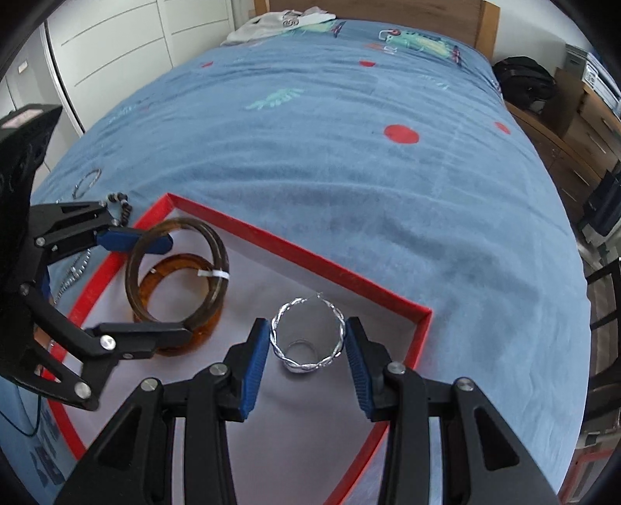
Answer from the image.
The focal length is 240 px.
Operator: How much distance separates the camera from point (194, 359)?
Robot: 13.1 centimeters
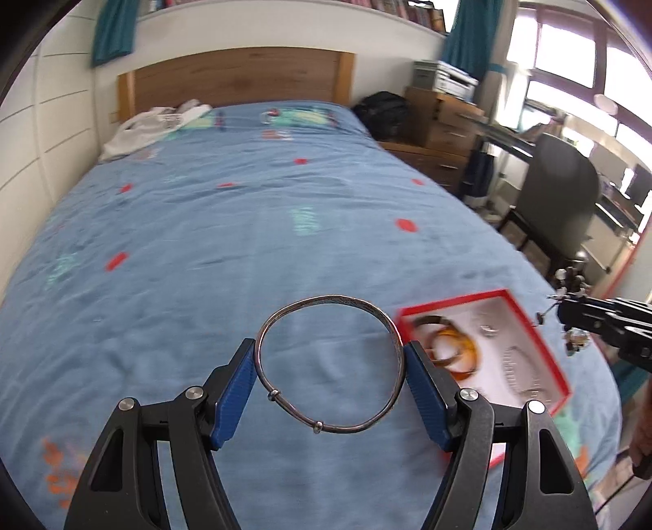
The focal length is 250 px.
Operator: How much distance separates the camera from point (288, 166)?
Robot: 64.4 centimeters
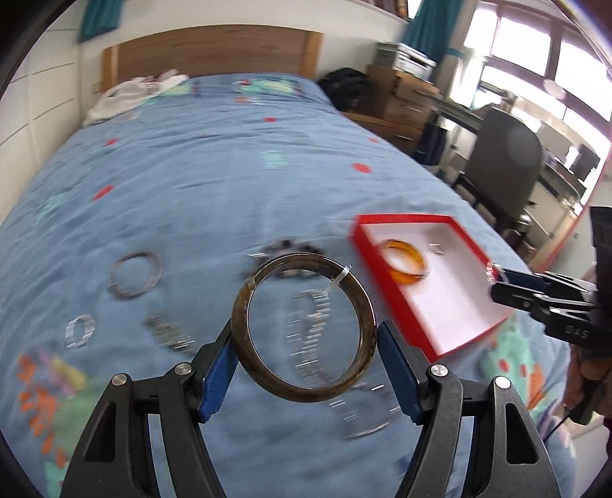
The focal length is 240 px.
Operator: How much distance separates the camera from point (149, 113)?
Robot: 65.9 centimeters
